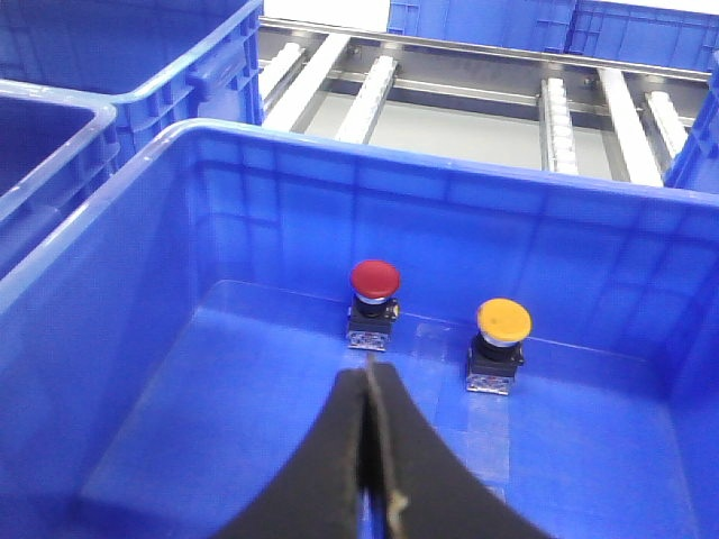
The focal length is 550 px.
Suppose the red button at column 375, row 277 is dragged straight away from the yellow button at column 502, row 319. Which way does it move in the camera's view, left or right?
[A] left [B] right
[A] left
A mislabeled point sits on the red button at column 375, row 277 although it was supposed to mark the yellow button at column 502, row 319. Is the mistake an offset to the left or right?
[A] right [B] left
[B] left
